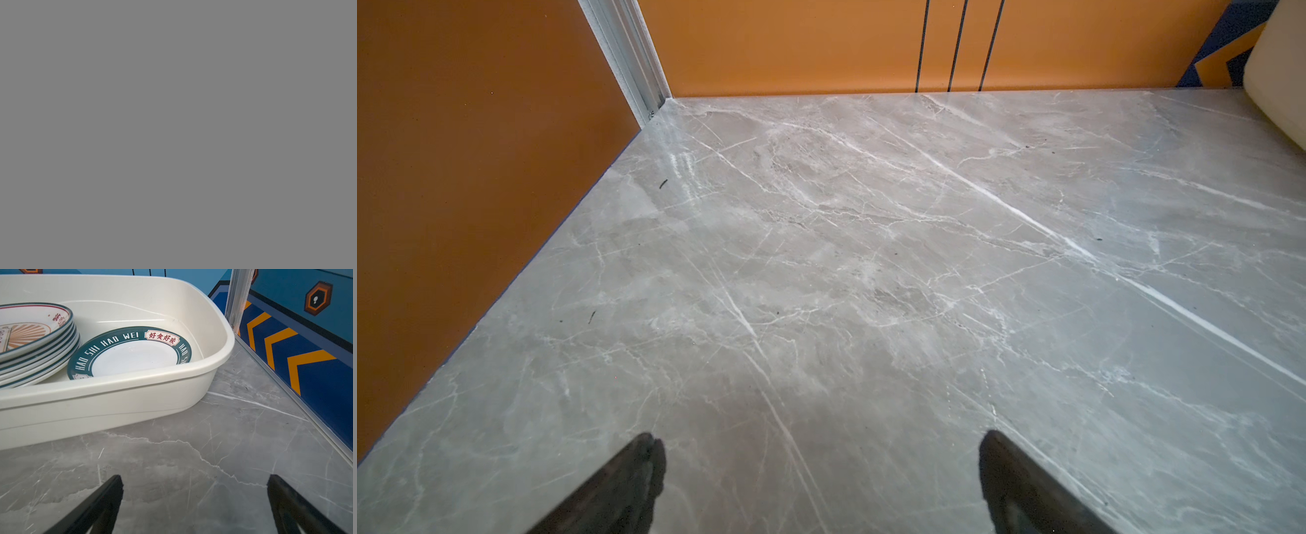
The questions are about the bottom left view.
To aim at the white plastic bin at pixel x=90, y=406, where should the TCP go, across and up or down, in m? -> 0.09 left; 0.02 up
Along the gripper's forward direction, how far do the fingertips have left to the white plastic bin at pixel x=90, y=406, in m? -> 0.05
